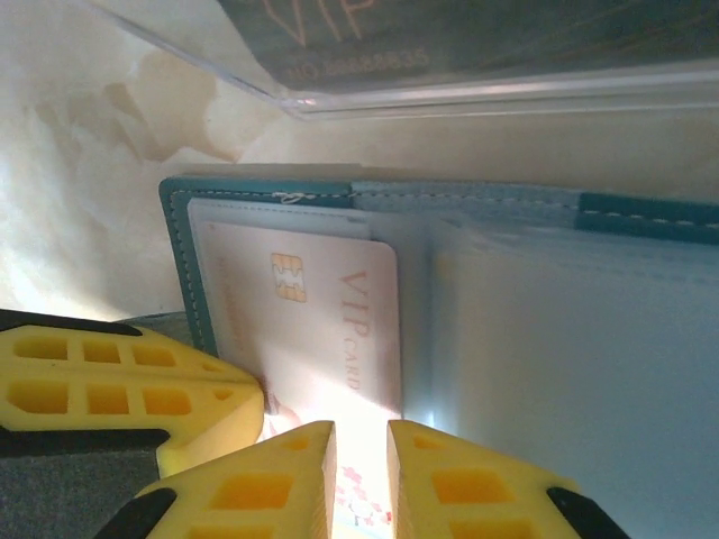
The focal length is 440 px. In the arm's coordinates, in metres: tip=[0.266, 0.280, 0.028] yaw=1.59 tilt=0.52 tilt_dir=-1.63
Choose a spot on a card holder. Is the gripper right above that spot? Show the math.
Card holder: at (560, 309)
Spot straight below the gripper: (386, 409)
Gap right in the image ≈ 0.032 m
Gap up in the image ≈ 0.031 m
Image right, in the arm's axes = (cos(yaw), sin(yaw)) = (cos(1.59), sin(1.59)) = (-0.019, 1.000)
Image up, in the arm's axes = (-sin(yaw), cos(yaw)) = (-1.000, -0.019)
Move = gap right × image right + gap up × image up = 0.032 × (-0.019, 1.000) + 0.031 × (-1.000, -0.019) = (-0.032, 0.031) m
Target = tip + move = (0.266, 0.280) + (-0.032, 0.031) = (0.234, 0.311) m
Length of the move = √((-0.032)² + 0.031²) = 0.045 m
Lined up (within 0.02 m)? 0.045 ≥ 0.02, so no
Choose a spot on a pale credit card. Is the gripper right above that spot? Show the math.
Pale credit card: at (303, 303)
Spot straight below the gripper: (386, 409)
Gap right in the image ≈ -0.022 m
Gap up in the image ≈ 0.022 m
Image right, in the arm's axes = (cos(yaw), sin(yaw)) = (cos(1.59), sin(1.59)) = (-0.019, 1.000)
Image up, in the arm's axes = (-sin(yaw), cos(yaw)) = (-1.000, -0.019)
Move = gap right × image right + gap up × image up = -0.022 × (-0.019, 1.000) + 0.022 × (-1.000, -0.019) = (-0.022, -0.022) m
Target = tip + move = (0.266, 0.280) + (-0.022, -0.022) = (0.244, 0.258) m
Length of the move = √((-0.022)² + (-0.022)²) = 0.031 m
Lined up (within 0.02 m)? 0.031 ≥ 0.02, so no
